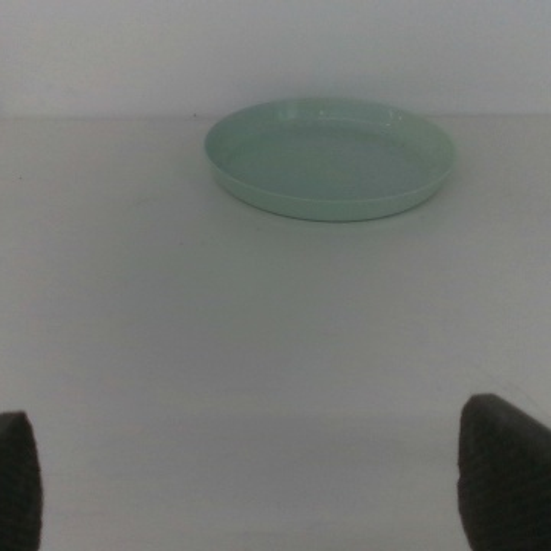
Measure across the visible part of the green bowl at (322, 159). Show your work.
Physical size ≈ 18.0 cm
Edges: (210, 159), (452, 159)
Size in the image = 452 − 210 = 242 px
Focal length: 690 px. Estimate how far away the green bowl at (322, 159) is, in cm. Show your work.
Distance = focal length × physical size / size in the image = 690 × 18.0 / 242 = 51.3 cm
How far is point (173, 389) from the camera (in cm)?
33.3
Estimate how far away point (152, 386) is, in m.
0.335
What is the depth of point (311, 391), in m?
0.330
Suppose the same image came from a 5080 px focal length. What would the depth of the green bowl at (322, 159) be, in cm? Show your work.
Distance = focal length × physical size / size in the image = 5080 × 18.0 / 242 = 377.9 cm
